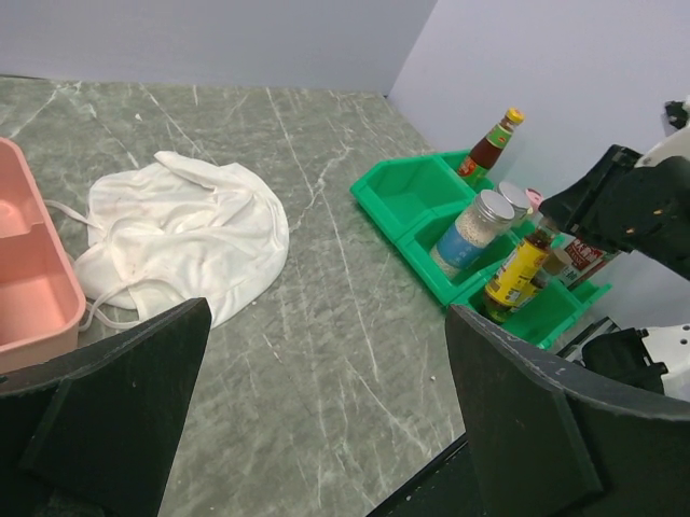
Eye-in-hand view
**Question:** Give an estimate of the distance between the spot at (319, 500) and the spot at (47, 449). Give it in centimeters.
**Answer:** roughly 37.8 cm

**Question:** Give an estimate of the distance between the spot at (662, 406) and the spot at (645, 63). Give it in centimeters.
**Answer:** roughly 82.4 cm

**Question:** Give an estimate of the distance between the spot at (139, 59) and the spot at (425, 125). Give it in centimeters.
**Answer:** roughly 61.8 cm

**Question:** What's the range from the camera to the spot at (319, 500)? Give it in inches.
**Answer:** Around 15.5 in.

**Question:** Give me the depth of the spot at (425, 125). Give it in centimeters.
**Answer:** The spot at (425, 125) sits about 100.0 cm away.

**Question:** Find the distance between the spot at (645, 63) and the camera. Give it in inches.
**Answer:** About 26.4 in.

